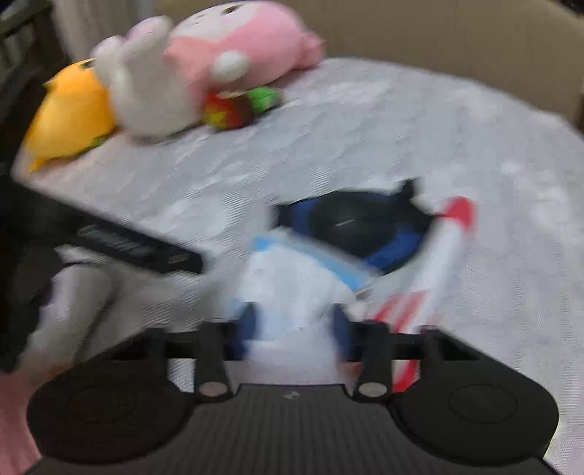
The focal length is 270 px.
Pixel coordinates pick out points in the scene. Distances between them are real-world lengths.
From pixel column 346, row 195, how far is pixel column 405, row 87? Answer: About 368 mm.
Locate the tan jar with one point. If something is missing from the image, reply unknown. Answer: unknown
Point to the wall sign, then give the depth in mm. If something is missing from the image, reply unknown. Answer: unknown
